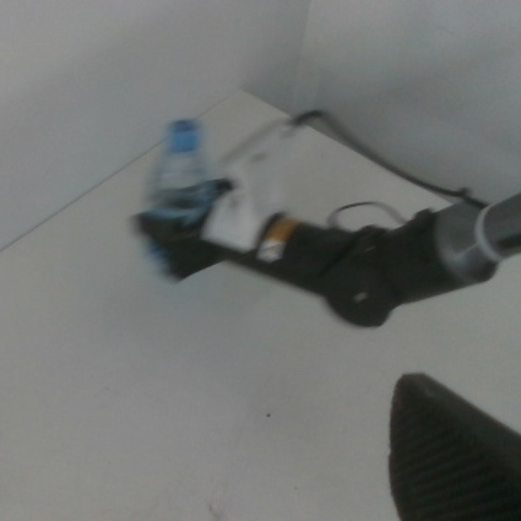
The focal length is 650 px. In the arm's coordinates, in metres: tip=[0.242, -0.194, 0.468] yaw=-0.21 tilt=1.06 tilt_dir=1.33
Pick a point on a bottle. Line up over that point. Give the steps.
Bottle: at (175, 167)
Where the gripper would land: below the image
Gap right in the image: about 0.013 m
Gap up in the image: about 0.356 m
Image right, in the arm's axes = (cos(yaw), sin(yaw)) = (cos(-0.21), sin(-0.21)) = (0.978, -0.208)
Image up, in the arm's axes = (-sin(yaw), cos(yaw)) = (0.208, 0.978)
Move = gap right * image right + gap up * image up = 0.013 * (0.978, -0.208) + 0.356 * (0.208, 0.978) = (0.087, 0.345) m
Target = tip + move = (0.242, -0.194) + (0.087, 0.345) = (0.329, 0.151) m
Distance to move = sqrt(0.087^2 + 0.345^2) = 0.356 m
Lined up before moving (within 0.02 m)? 0.356 >= 0.02, so no
